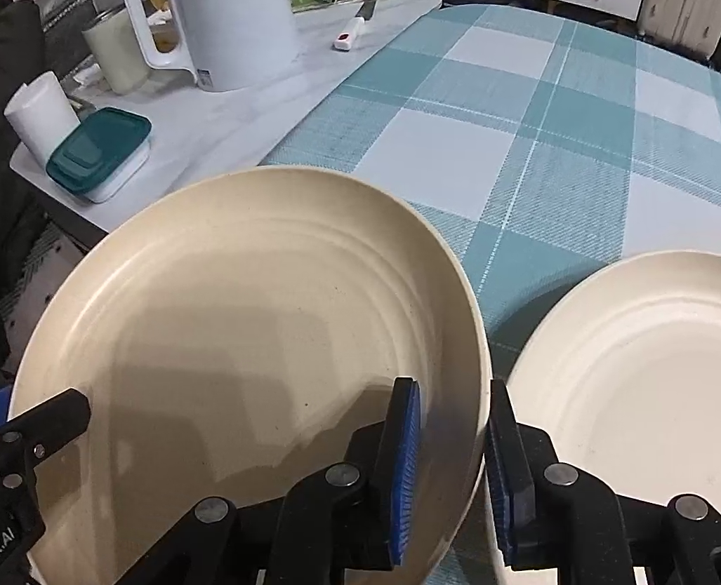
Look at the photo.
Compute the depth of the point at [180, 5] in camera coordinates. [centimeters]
Around 37.7 centimeters.

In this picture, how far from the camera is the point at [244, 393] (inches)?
Around 6.2 inches.

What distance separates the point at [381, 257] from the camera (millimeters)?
Around 167 millimeters.

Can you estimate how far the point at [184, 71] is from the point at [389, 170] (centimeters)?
Around 46.9 centimeters.

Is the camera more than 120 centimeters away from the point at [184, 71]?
Nope.

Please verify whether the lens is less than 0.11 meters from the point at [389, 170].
Nope.

